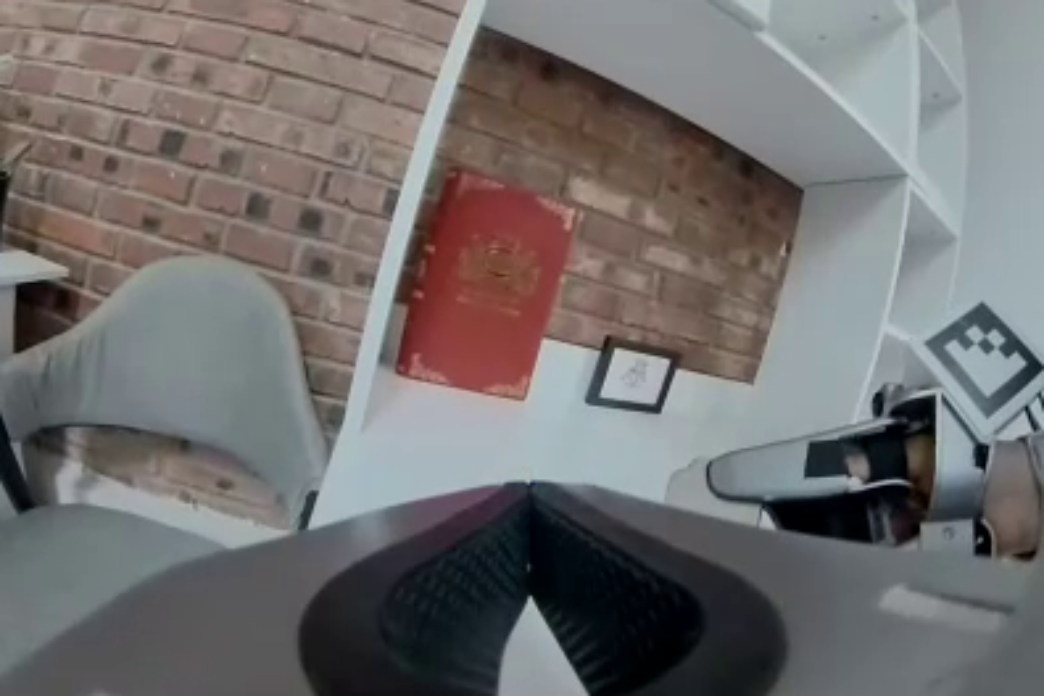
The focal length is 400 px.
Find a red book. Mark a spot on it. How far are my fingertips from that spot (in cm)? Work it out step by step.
Where the fingertips would meet: at (562, 475), depth ≈ 11.0 cm
Red book: at (491, 272), depth ≈ 50.4 cm
Forward = object depth − fingertip depth = 50.4 − 11.0 = 39.4 cm
Right of the fingertips ≈ -6.3 cm
Down from the fingertips ≈ -7.9 cm
Distance = √(forward² + right² + down²) = √(39.4² + (-6.3)² + (-7.9)²) = 40.7 cm
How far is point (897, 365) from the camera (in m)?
0.678
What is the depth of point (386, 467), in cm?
27.9
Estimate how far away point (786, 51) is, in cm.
39.4
